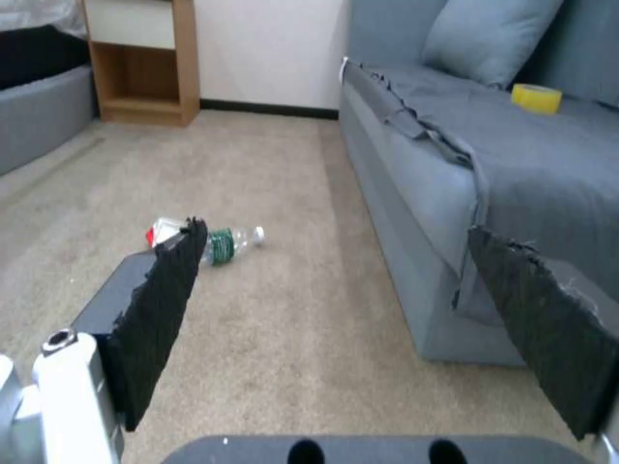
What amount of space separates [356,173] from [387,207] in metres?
0.458

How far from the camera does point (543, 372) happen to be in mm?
87

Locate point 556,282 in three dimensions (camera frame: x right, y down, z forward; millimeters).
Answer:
(65, 10, 83)

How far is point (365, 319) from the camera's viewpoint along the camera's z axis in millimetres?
701

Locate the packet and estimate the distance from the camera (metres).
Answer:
[161,229], 0.803 metres

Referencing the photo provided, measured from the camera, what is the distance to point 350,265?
2.758 feet

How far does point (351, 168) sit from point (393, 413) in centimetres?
92.4

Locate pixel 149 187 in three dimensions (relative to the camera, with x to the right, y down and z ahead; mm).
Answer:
(-541, -114, 1058)

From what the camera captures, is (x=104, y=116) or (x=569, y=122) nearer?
(x=569, y=122)

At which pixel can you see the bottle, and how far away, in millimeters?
[231, 243], 783 millimeters

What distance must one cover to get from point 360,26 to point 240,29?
2.120 feet

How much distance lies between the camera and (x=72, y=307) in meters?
0.642

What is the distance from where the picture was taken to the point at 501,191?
1.424 ft

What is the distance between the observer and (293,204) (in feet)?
3.512

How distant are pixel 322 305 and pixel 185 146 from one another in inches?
37.63

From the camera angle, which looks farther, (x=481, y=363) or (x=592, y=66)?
(x=592, y=66)

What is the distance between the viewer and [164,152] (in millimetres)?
1296

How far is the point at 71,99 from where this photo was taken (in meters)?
1.287

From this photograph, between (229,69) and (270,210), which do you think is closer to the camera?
(270,210)
